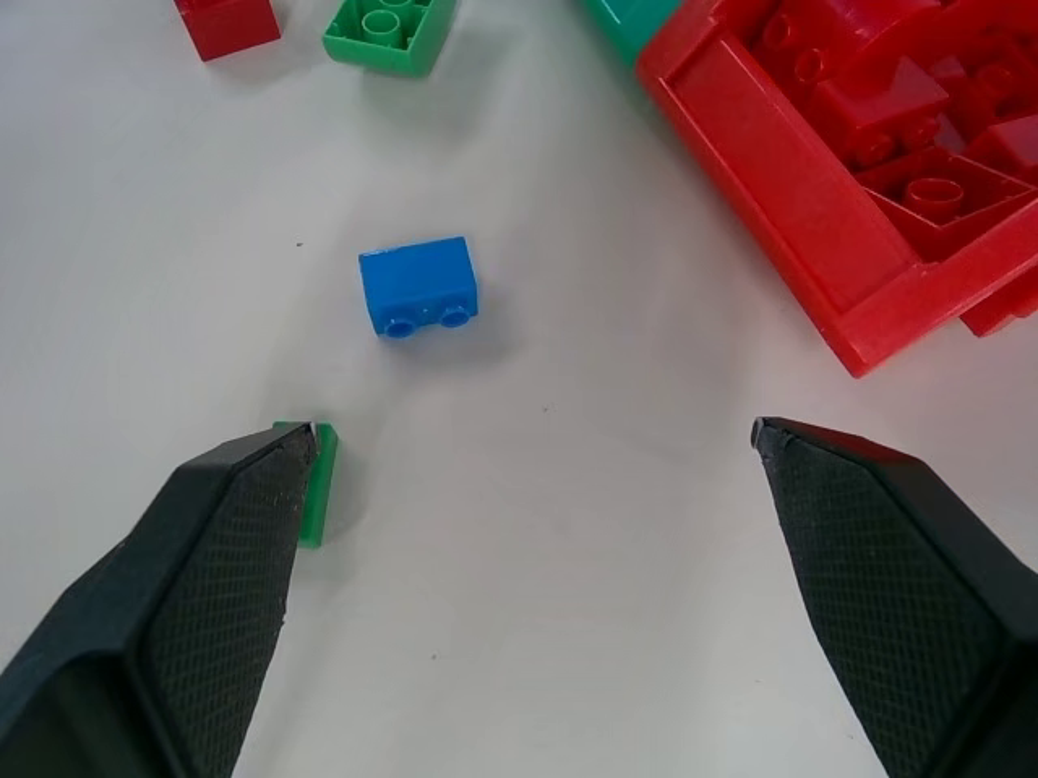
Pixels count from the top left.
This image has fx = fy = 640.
> Can you tell me whether the small blue block seen at (419, 284) or the green block seen at (394, 36) is closer to the camera? Tell me briefly.
Should be the small blue block.
> How much jaw opening does the small blue block seen at (419, 284) require? Tell me briefly.
About 3.0cm across.
